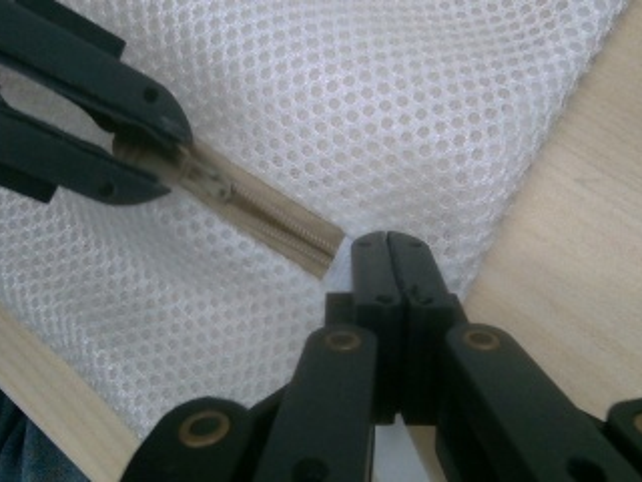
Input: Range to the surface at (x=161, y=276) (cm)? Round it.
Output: 12
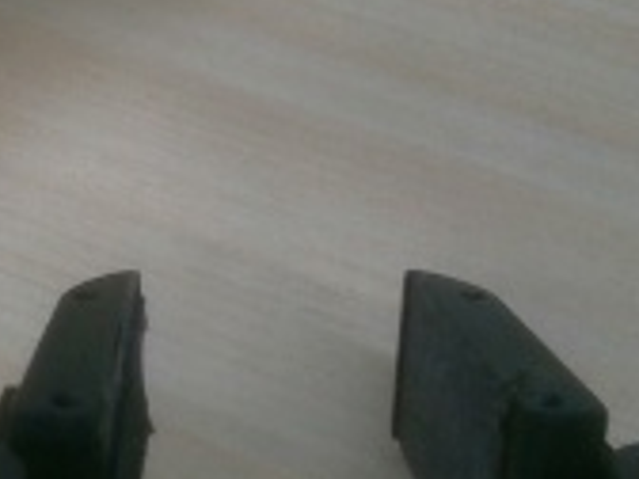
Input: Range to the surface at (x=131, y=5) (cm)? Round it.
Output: 14
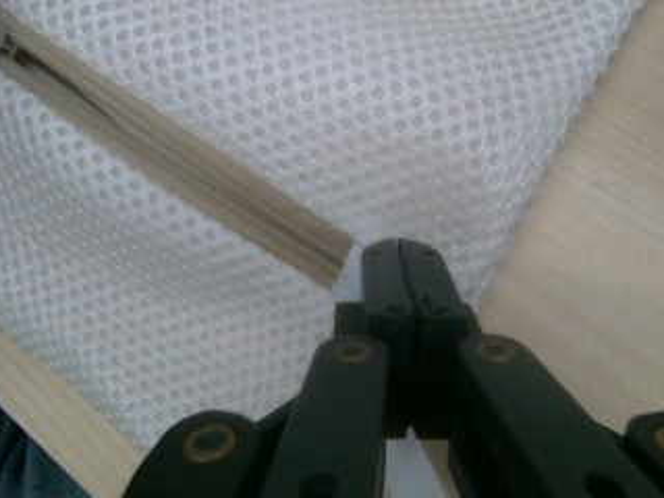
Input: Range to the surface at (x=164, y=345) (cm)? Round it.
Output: 12
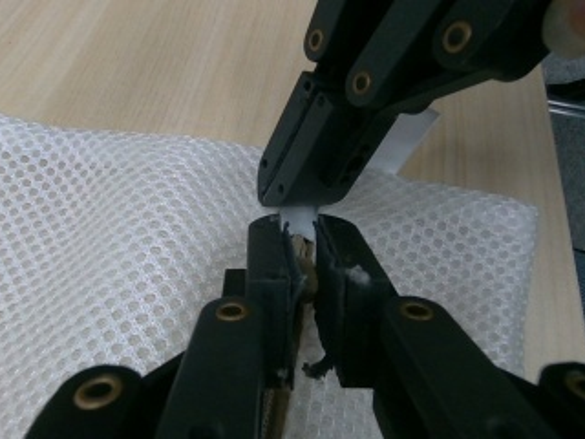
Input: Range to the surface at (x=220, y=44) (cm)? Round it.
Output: 17
